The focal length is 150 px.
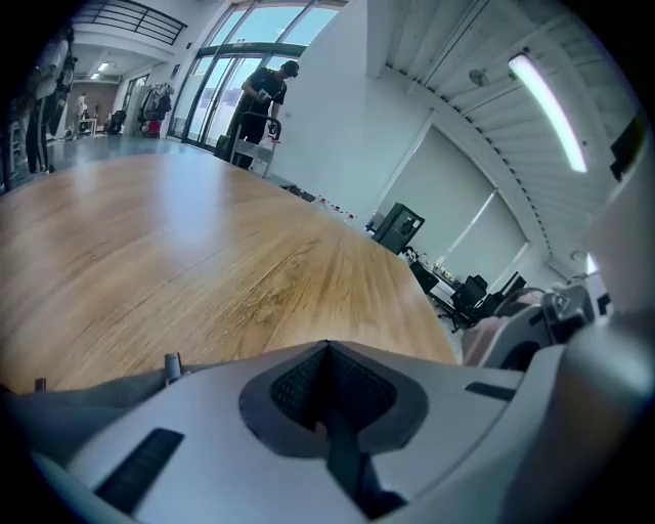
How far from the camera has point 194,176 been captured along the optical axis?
295mm

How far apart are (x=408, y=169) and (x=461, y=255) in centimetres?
200.4

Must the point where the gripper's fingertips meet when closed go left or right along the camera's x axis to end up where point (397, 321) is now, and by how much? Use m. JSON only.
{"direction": "right", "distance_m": 0.118}

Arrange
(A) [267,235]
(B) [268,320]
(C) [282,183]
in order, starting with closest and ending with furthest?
1. (B) [268,320]
2. (A) [267,235]
3. (C) [282,183]

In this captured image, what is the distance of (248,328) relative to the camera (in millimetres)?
124

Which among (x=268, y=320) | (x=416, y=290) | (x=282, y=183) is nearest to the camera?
(x=268, y=320)

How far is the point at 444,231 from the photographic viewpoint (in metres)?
2.447

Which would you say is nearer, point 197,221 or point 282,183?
point 197,221

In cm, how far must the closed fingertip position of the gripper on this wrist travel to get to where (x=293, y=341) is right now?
5.1

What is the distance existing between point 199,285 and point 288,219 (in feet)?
0.862

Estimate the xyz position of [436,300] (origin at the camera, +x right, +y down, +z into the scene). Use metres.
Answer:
(2.227, 0.726, 2.681)

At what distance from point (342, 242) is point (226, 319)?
339 mm

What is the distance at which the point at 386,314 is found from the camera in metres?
0.248

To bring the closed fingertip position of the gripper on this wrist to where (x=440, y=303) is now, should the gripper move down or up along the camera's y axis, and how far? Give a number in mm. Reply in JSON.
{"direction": "down", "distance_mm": 743}

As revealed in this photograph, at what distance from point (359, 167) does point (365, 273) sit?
2422 millimetres

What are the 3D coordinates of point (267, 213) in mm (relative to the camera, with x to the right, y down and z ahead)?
(-130, -114, 324)

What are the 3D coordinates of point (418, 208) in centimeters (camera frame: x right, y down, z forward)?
(160.3, -97.7, 236.5)

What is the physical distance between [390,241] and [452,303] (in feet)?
6.919

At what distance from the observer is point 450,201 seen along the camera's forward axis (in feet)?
7.182

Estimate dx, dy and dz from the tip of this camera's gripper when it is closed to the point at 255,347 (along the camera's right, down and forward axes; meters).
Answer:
(-0.067, 0.017, 0.005)

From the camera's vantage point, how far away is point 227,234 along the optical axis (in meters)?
0.204

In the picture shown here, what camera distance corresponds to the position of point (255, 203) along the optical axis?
13.26 inches

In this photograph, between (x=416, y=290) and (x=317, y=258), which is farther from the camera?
(x=416, y=290)

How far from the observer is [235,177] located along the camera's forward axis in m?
0.423

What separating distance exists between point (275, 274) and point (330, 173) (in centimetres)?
254.3

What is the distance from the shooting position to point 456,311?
2445 mm

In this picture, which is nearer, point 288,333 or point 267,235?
point 288,333
